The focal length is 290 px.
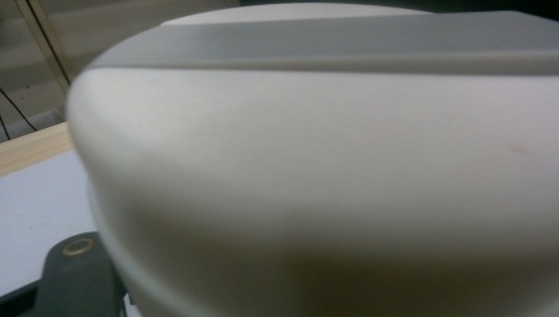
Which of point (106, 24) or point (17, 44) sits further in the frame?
point (106, 24)

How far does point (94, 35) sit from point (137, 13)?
0.212 metres

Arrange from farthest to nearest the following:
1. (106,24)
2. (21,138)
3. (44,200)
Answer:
(106,24) → (21,138) → (44,200)

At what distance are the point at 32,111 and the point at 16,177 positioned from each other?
1.202 metres

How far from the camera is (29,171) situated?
0.234m

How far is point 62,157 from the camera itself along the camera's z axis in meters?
0.246

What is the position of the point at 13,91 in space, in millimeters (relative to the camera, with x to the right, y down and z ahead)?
(-992, -250, 1061)

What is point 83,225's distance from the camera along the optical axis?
0.629 ft

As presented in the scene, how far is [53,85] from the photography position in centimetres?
115.0

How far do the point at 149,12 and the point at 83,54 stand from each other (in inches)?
13.71

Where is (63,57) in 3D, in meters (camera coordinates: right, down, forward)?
(-0.863, -0.405, 1.134)

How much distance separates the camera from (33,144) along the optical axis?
0.979ft

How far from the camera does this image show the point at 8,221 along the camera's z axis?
0.194 m

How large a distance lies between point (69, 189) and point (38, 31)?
1.206 meters

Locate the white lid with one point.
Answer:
(317, 164)

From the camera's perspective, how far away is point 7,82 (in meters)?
1.035

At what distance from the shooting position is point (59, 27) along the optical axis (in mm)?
1088

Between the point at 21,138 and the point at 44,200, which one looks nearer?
the point at 44,200
